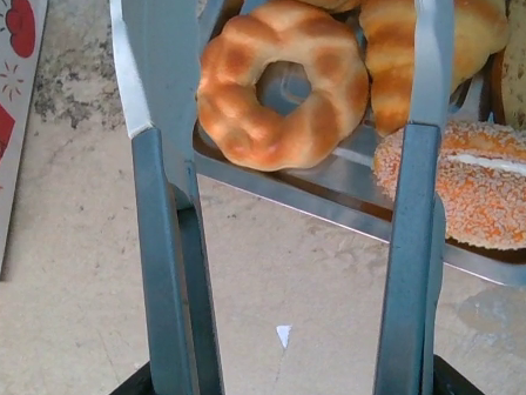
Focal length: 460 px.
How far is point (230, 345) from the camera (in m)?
0.287
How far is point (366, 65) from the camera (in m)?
0.269
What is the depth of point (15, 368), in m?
0.307
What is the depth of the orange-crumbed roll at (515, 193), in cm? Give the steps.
Real size ≈ 5.8 cm
Edges: (509, 248), (523, 132)
Size in the image = √((523 - 509)² + (248 - 132)²) = 117 px
Distance from the camera = focal length × real size / size in the image = 460 × 5.8 / 117 = 22.8 cm
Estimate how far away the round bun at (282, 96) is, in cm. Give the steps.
Real size ≈ 10.1 cm
Edges: (282, 0), (282, 168)
Size in the image = 168 - 0 = 168 px
Distance from the camera = focal length × real size / size in the image = 460 × 10.1 / 168 = 27.7 cm
